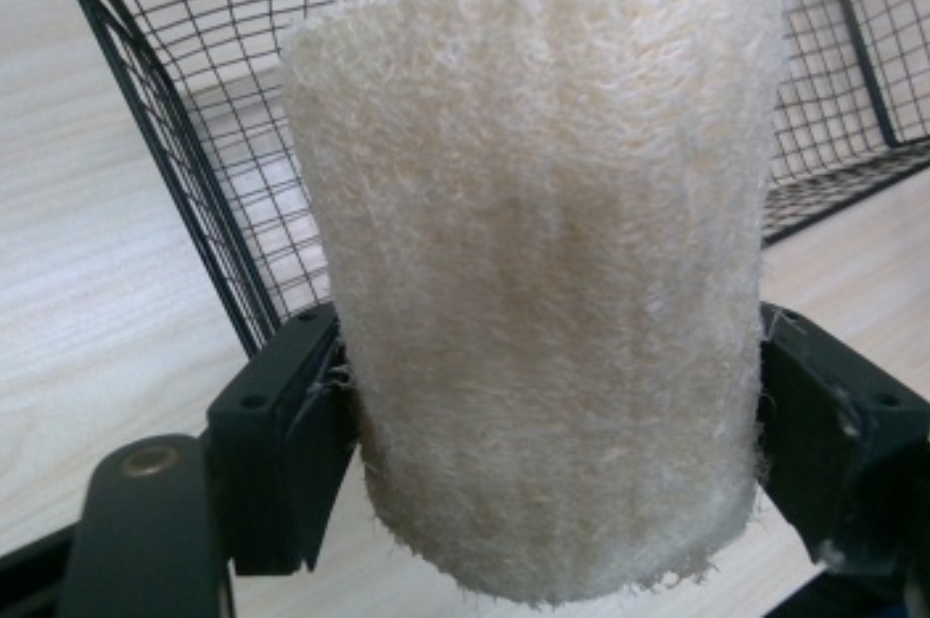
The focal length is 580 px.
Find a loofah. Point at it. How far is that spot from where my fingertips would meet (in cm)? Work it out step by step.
Where the fingertips would meet: pixel (535, 339), depth: about 11.4 cm
Loofah: pixel (535, 275), depth: about 5.1 cm
Ahead = object depth - fingertip depth = 5.1 - 11.4 = -6.3 cm
Right of the fingertips: about -0.5 cm
Down from the fingertips: about -1.0 cm
Straight-line distance = sqrt(ahead^2 + right^2 + down^2) = sqrt((-6.3)^2 + (-0.5)^2 + (-1.0)^2) = 6.4 cm
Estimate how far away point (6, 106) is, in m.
0.212
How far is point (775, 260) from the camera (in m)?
0.317
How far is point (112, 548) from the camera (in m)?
0.051
